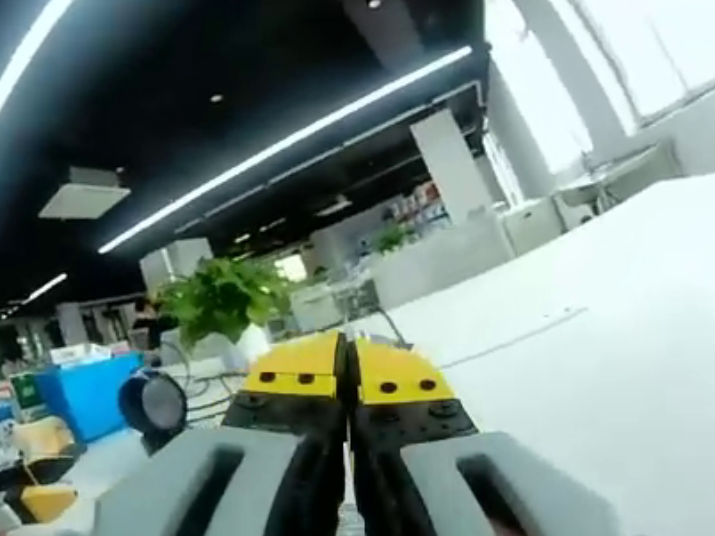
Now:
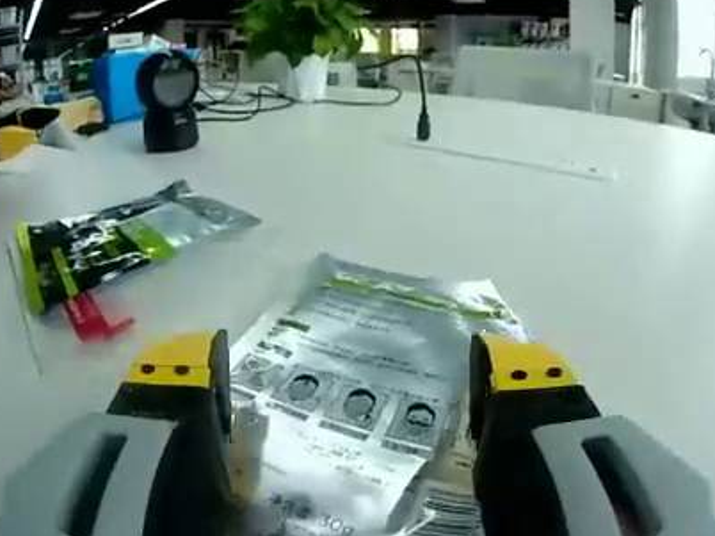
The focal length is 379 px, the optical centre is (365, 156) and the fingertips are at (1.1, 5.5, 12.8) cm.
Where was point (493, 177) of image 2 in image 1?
[505, 364]
